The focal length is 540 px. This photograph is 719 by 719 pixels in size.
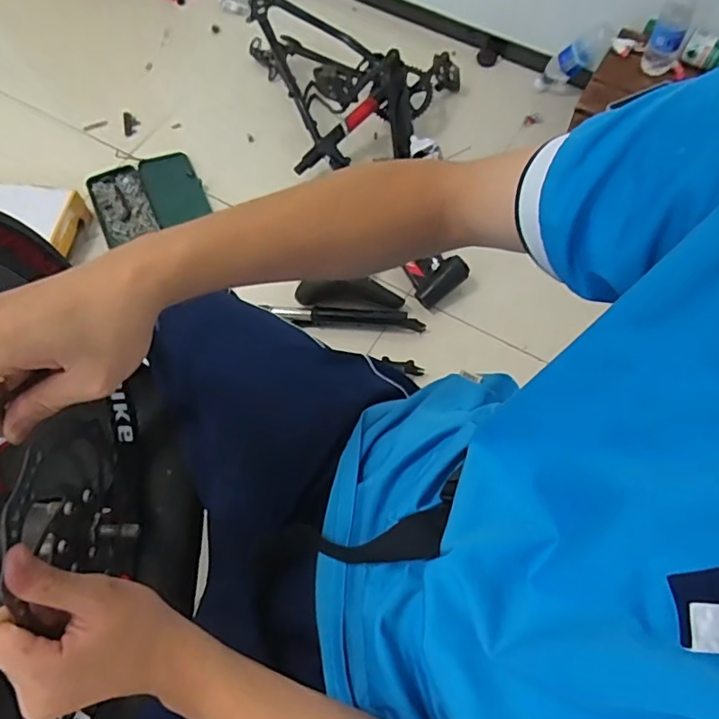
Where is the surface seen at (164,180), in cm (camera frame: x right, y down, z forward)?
(-45.6, -41.5, 136.0)

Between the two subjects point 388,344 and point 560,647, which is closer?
point 560,647

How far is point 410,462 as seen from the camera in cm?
43.2

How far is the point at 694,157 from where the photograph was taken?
0.769ft

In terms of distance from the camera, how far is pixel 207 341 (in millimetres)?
586

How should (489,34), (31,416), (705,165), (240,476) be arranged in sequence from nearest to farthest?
(705,165)
(31,416)
(240,476)
(489,34)

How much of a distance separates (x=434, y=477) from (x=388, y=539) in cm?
6.9

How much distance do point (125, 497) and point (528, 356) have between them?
84.2 centimetres

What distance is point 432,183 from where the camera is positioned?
37.0 centimetres

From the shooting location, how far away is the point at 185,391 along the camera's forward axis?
584mm

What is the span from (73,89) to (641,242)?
1.588 meters

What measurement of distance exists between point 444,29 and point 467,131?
33.6 centimetres

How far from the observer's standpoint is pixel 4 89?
149.7cm

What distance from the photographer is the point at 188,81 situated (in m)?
1.566

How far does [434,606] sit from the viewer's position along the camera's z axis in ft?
1.033

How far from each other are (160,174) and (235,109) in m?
0.346

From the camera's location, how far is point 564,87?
145.9cm

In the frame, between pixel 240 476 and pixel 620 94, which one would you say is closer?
pixel 240 476

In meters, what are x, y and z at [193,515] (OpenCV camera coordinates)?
(-0.173, 0.165, 0.568)

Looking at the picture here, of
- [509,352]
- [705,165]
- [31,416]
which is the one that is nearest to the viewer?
[705,165]

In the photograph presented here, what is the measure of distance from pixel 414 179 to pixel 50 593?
333 millimetres

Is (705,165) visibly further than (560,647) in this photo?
No

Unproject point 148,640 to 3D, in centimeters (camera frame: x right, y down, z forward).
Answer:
(-12.8, 17.1, 32.5)
